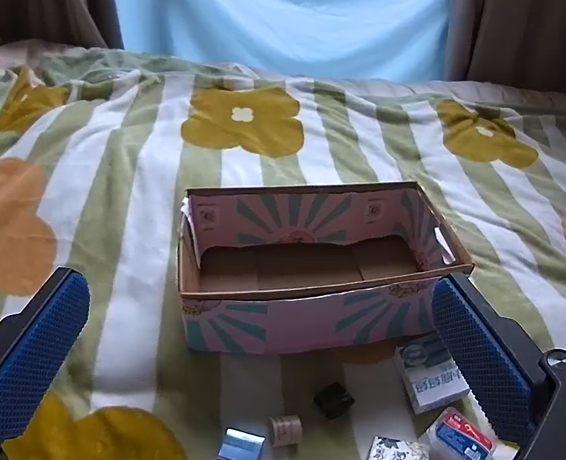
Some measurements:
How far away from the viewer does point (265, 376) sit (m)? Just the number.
0.441
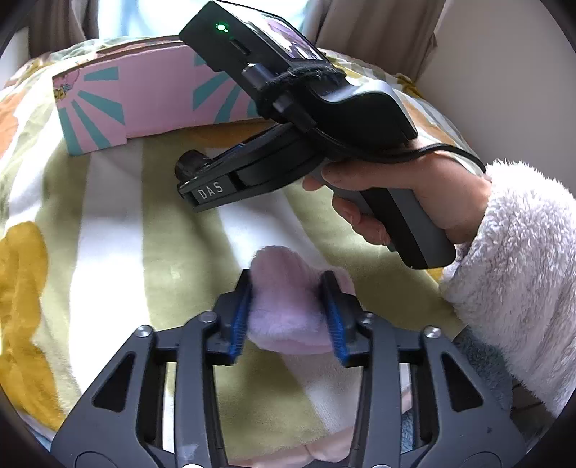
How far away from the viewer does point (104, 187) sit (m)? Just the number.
0.160
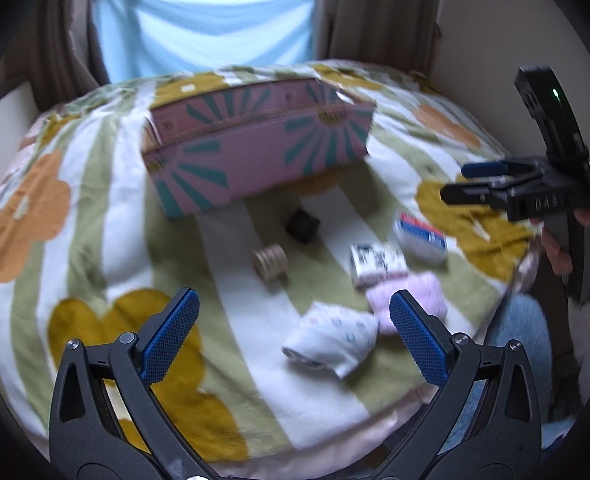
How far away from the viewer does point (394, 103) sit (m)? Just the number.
0.581
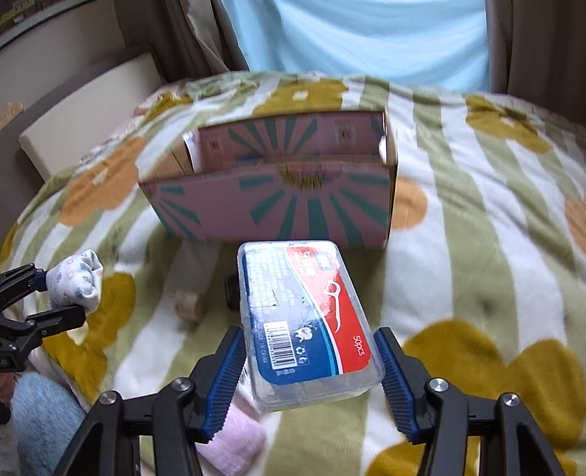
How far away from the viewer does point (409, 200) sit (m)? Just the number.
0.325
